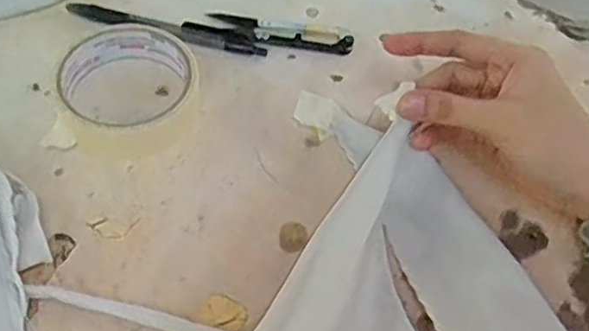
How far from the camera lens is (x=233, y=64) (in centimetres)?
41.3

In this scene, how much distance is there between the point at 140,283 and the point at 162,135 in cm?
9.6

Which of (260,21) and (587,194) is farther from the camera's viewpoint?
(260,21)

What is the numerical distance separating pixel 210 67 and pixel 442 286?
20.2 cm

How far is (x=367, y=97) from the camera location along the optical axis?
410 mm

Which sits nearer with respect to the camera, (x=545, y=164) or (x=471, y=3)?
(x=545, y=164)

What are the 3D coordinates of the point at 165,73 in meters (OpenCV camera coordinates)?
(-0.085, -0.061, 0.402)

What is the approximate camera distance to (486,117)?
0.34 m

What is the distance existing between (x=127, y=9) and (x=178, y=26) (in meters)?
0.04

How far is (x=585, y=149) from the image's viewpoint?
333 mm

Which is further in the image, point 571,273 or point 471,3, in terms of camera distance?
point 471,3

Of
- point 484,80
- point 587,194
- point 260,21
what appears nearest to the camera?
point 587,194

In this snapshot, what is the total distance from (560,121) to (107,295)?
0.26 m

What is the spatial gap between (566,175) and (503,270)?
60 mm

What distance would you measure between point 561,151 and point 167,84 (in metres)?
0.24

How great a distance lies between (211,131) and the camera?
0.38m

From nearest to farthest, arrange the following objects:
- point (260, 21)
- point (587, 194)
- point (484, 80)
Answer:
point (587, 194), point (484, 80), point (260, 21)

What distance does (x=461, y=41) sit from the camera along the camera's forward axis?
36.5 centimetres

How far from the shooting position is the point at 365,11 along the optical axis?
0.46 m

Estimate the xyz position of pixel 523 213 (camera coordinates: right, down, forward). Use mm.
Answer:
(135, 28, 369)

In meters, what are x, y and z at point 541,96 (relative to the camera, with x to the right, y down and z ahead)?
(0.133, -0.037, 0.338)

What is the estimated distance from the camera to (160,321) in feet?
1.02

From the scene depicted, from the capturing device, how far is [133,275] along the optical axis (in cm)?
32.5
